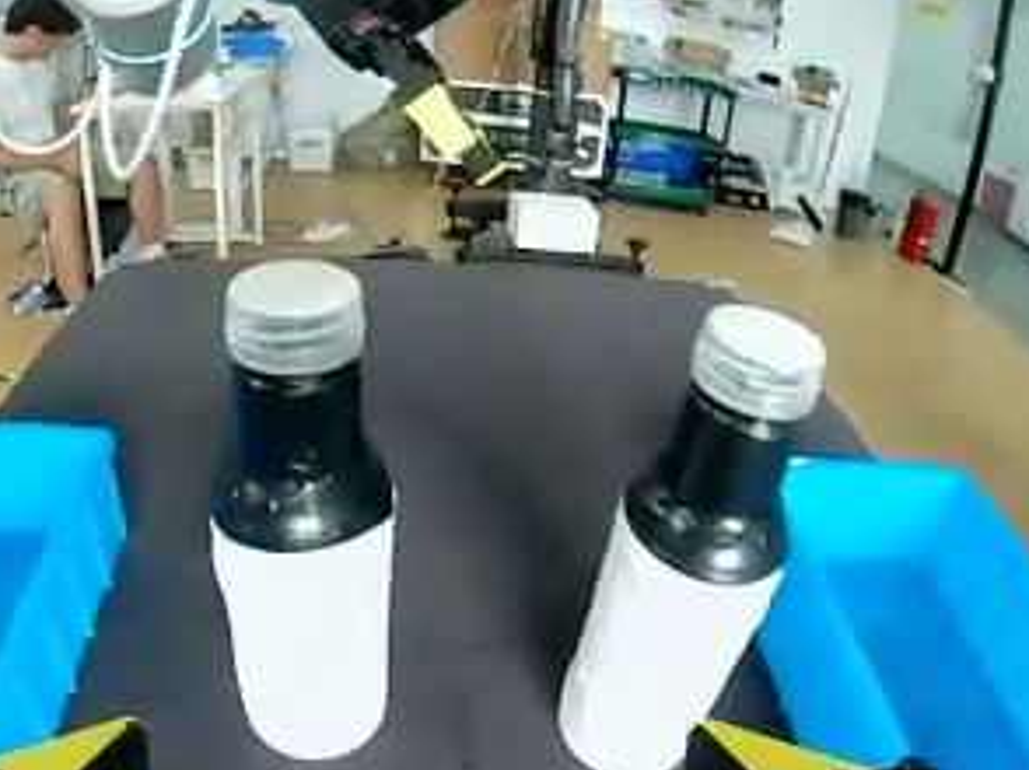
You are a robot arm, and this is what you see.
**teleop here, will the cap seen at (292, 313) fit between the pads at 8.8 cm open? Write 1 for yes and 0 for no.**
1

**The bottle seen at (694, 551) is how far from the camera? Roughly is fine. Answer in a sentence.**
I'd say 23 cm.

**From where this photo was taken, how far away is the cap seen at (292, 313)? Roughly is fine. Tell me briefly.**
Somewhere near 19 cm.

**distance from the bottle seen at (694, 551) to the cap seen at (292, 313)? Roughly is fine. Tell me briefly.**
~14 cm

